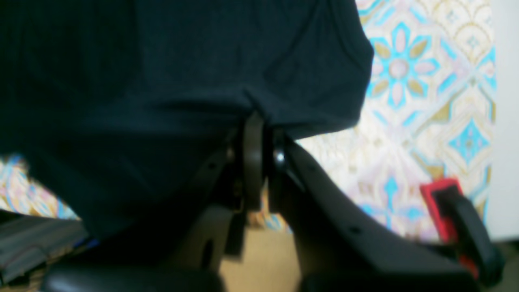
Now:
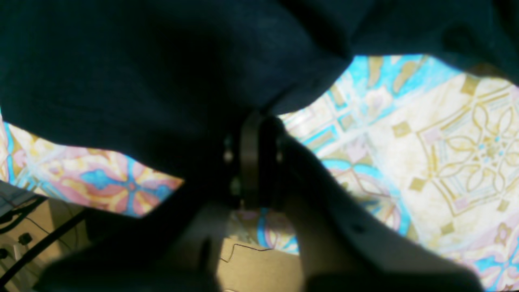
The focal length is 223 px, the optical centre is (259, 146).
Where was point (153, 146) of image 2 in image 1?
[145, 181]
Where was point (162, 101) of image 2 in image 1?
[147, 155]
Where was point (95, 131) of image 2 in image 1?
[113, 180]
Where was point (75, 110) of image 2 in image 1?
[102, 170]
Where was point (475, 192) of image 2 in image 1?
[329, 164]
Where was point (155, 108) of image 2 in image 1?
[143, 160]
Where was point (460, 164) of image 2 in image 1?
[312, 150]
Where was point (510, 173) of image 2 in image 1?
[342, 148]
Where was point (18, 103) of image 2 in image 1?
[71, 173]
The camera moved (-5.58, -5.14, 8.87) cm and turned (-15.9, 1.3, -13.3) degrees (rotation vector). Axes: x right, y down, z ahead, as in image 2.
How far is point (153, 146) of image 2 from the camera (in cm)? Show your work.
Same point in image 1: (145, 181)
Lens distortion: small
With the camera's turn undone = (145, 181) rotated by (15.9, -1.3, 13.3) degrees = (139, 91)
Shift in y = 91 - 146 = -55 px
Pixels from centre = 91 - 146 = -55 px
Depth = (focal length · move down - pixels from centre · move ahead) / shift = (223 · (-5.14) - (-55) · 8.87) / (-55) = (-1146.22 - (-487.85)) / (-55) = -658.37 / (-55) = 12.0 cm
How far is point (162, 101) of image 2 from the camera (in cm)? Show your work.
Same point in image 1: (147, 155)
Lens distortion: small
With the camera's turn undone = (147, 155) rotated by (15.9, -1.3, 13.3) degrees = (144, 64)
Shift in y = 64 - 101 = -37 px
Pixels from centre = 64 - 146 = -82 px
Depth = (focal length · move down - pixels from centre · move ahead) / shift = (223 · (-5.14) - (-82) · 8.87) / (-37) = (-1146.22 - (-727.34)) / (-37) = -418.88 / (-37) = 11.3 cm
